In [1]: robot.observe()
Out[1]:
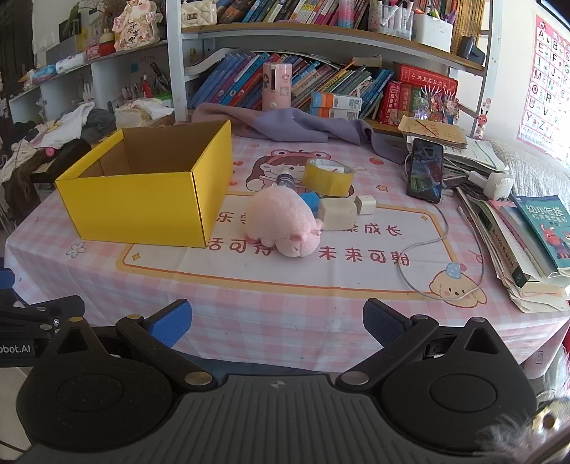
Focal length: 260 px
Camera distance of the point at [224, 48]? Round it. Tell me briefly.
Roughly 0.67 m from the viewpoint.

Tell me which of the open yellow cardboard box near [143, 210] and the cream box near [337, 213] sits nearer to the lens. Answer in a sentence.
The nearer one is the open yellow cardboard box.

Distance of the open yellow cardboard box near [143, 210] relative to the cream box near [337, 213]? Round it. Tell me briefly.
Best guess: 0.27 m.

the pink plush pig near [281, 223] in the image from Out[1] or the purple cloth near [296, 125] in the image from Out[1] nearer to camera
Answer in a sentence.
Pretty sure it's the pink plush pig.

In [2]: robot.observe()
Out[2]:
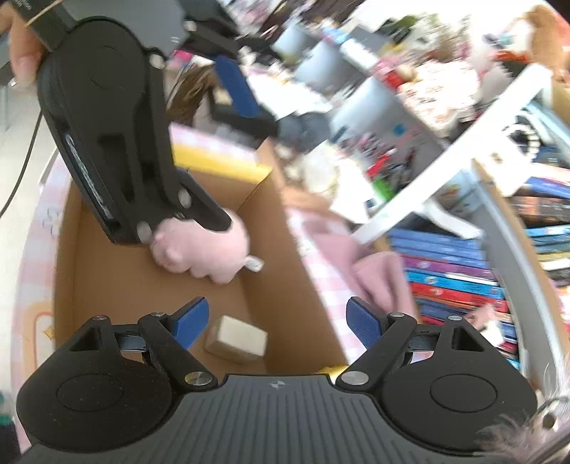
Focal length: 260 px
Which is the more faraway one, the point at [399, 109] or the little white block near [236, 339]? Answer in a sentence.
The point at [399, 109] is deeper.

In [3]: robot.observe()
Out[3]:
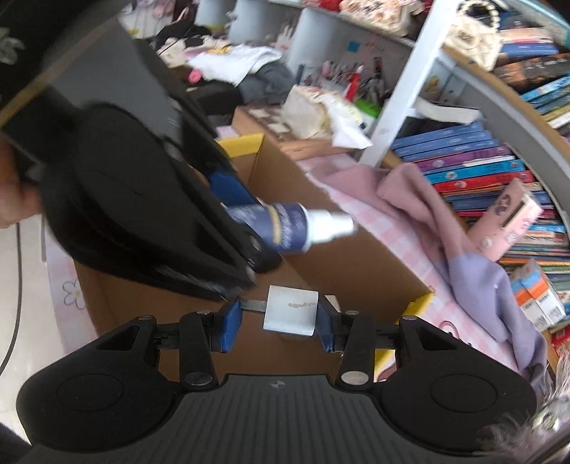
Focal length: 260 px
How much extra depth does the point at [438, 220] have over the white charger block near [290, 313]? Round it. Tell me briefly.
0.25 m.

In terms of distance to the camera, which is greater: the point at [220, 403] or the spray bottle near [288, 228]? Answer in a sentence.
The farther one is the spray bottle near [288, 228].

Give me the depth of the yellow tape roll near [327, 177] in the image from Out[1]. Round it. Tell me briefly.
About 0.43 m from the camera.

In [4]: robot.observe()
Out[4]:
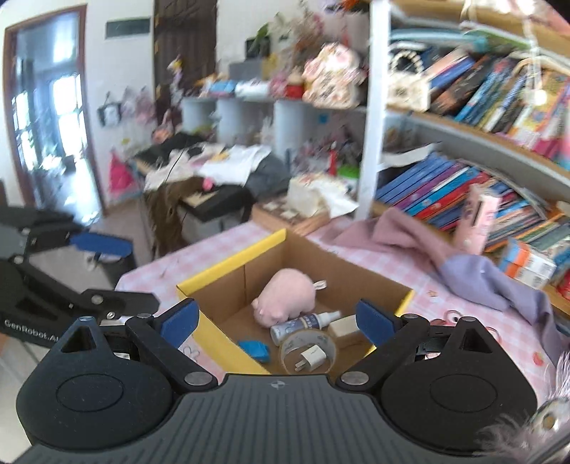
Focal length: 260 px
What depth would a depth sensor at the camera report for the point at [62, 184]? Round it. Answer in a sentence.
The point at [62, 184] sits about 2.79 m away.

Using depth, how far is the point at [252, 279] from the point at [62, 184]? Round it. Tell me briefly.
Close to 3.87 m.

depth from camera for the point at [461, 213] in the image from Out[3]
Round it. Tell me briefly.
Close to 0.47 m.

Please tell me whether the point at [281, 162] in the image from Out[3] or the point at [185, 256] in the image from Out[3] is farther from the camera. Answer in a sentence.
That's the point at [281, 162] in the image from Out[3].

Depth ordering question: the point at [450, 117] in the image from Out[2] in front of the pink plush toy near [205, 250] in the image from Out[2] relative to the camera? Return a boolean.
False

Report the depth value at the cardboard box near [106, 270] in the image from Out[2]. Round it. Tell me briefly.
About 0.24 m from the camera.

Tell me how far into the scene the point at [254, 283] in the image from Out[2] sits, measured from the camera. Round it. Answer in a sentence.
The camera is 0.31 m from the point at [254, 283] in the image from Out[2].

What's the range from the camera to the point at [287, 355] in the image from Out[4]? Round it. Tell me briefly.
0.36 m, roughly.

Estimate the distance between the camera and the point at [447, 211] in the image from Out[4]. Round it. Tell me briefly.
Roughly 0.58 m.

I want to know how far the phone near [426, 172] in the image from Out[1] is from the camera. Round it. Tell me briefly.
Roughly 0.49 m from the viewpoint.

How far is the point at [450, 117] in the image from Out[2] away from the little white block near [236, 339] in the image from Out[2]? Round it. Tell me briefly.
Roughly 0.57 m.

